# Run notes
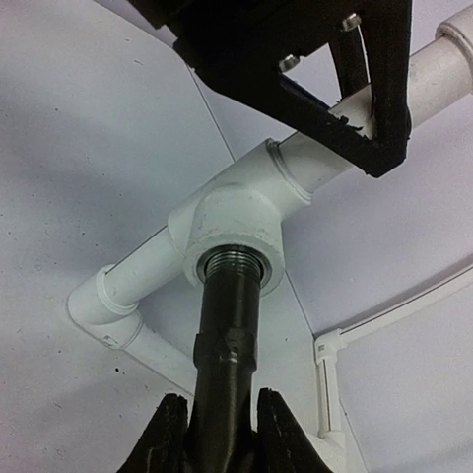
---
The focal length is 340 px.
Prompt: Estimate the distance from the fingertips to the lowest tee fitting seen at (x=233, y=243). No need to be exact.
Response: 55 mm

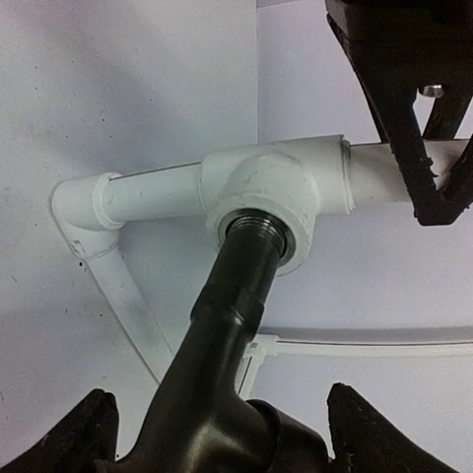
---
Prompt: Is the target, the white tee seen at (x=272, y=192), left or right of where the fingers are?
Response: Right

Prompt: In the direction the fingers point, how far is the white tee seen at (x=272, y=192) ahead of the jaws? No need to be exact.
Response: 49 mm

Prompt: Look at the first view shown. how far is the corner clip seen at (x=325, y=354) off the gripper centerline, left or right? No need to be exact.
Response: 156 mm to the right

